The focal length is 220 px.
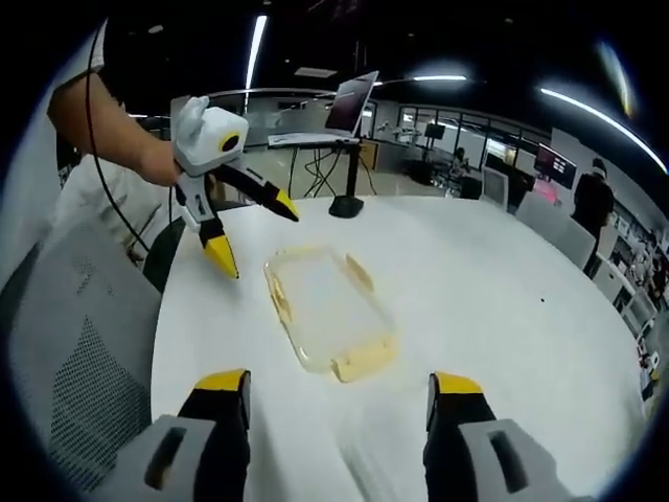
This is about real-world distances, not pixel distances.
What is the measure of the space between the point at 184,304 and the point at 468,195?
13.925 ft

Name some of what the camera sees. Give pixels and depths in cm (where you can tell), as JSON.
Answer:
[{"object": "stand", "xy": [350, 183], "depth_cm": 83.2}, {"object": "container", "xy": [328, 312], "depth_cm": 24.2}, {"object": "grey mesh chair", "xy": [73, 357]}]

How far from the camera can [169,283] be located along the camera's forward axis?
245mm

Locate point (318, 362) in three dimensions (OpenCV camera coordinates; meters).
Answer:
(-0.016, 0.088, 0.188)

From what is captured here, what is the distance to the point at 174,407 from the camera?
0.404ft

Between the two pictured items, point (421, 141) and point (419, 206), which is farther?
point (421, 141)

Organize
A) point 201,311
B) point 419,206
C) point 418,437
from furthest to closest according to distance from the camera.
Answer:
point 419,206 > point 201,311 > point 418,437

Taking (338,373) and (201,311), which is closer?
(338,373)

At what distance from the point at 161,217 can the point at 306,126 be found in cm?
501.3

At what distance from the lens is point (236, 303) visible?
0.24 meters

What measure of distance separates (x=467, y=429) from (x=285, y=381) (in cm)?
15.6

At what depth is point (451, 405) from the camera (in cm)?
6.9

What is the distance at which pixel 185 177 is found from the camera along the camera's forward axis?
18.7cm

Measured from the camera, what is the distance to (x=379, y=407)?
0.16m

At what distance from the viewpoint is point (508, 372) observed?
0.17m

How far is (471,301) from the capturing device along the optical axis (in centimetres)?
27.3

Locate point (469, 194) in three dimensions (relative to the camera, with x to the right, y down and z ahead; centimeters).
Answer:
(241.2, -131.7, 328.1)

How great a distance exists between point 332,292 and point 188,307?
0.594 feet
